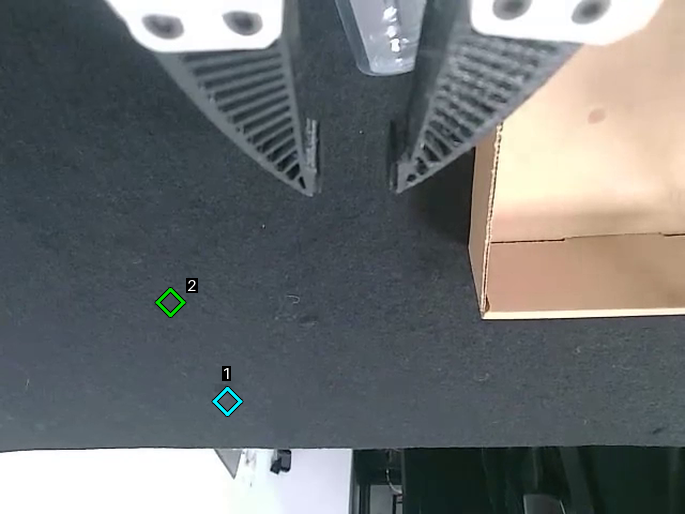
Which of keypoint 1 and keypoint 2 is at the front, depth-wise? keypoint 2
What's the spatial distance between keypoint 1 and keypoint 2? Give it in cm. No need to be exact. 11
